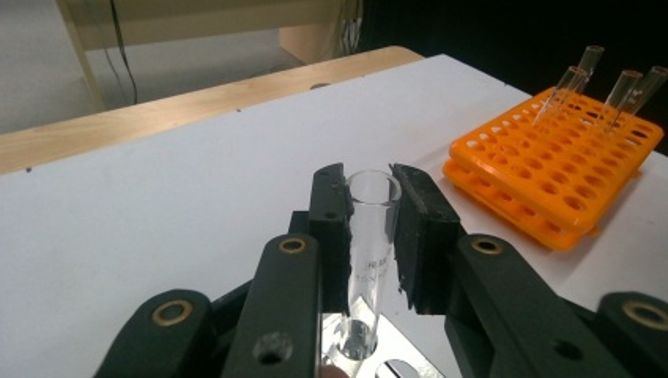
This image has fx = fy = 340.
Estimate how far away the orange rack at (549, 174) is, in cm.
29.9
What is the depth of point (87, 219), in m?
0.262
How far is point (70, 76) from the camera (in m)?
1.763
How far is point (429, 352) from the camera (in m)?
0.216
